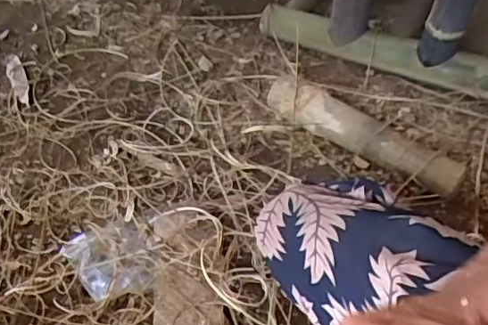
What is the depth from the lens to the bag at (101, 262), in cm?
80.2
